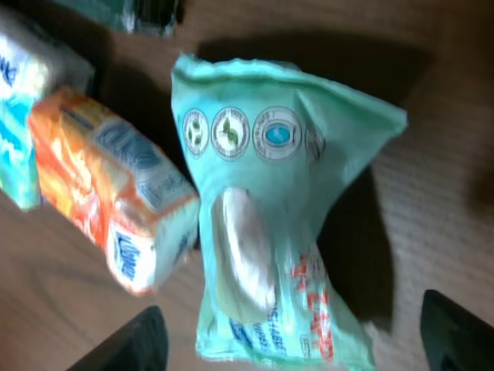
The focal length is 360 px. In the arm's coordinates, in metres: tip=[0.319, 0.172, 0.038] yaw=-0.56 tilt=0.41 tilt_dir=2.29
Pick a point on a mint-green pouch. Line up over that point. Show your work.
Mint-green pouch: at (263, 211)
Spot straight below the gripper: (301, 301)
Error right in the image ≈ -0.011 m
Error up in the image ≈ 0.027 m
Image right, in the arm's axes = (cos(yaw), sin(yaw)) = (cos(-0.56), sin(-0.56)) = (0.847, -0.531)
Image up, in the arm's axes = (-sin(yaw), cos(yaw)) = (0.531, 0.847)
Move = error right × image right + error up × image up = -0.011 × (0.847, -0.531) + 0.027 × (0.531, 0.847) = (0.005, 0.029) m
Goal = tip + move = (0.319, 0.172) + (0.005, 0.029) = (0.324, 0.201) m
Length of the move = √(0.005² + 0.029²) = 0.029 m
Lined up already (within 0.02 m)? 0.029 ≥ 0.02, so no
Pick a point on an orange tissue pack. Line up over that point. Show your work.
Orange tissue pack: at (113, 190)
Spot straight below the gripper: (301, 301)
Error right in the image ≈ -0.068 m
Error up in the image ≈ 0.027 m
Image right, in the arm's axes = (cos(yaw), sin(yaw)) = (cos(-0.56), sin(-0.56)) = (0.847, -0.531)
Image up, in the arm's axes = (-sin(yaw), cos(yaw)) = (0.531, 0.847)
Move = error right × image right + error up × image up = -0.068 × (0.847, -0.531) + 0.027 × (0.531, 0.847) = (-0.043, 0.059) m
Goal = tip + move = (0.319, 0.172) + (-0.043, 0.059) = (0.276, 0.231) m
Length of the move = √((-0.043)² + 0.059²) = 0.073 m
Lined up already (within 0.02 m)? 0.073 ≥ 0.02, so no
